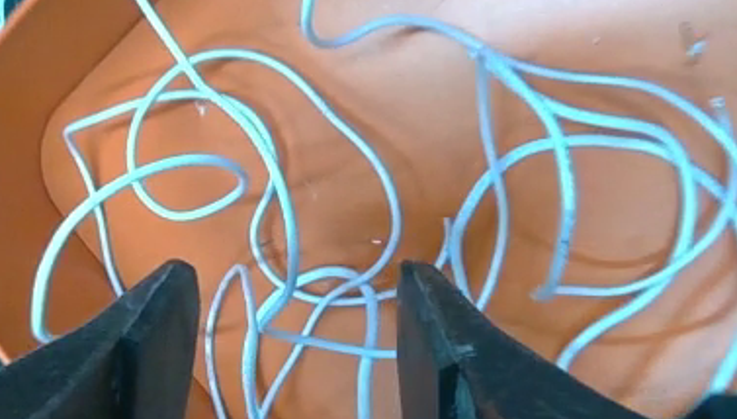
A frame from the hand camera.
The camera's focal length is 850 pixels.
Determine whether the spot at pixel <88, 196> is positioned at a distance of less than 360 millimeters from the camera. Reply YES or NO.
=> YES
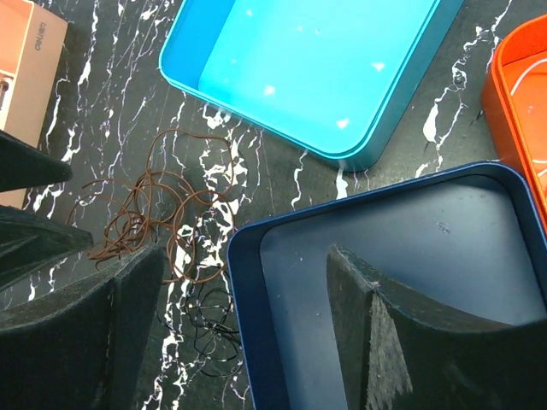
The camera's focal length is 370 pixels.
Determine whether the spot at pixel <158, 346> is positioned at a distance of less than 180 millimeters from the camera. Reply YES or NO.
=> NO
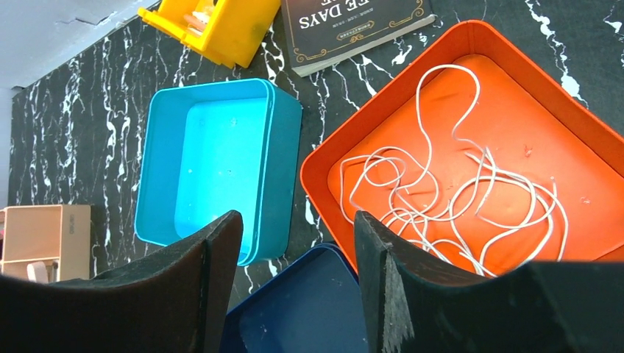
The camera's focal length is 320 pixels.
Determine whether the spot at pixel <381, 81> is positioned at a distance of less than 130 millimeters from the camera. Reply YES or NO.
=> NO
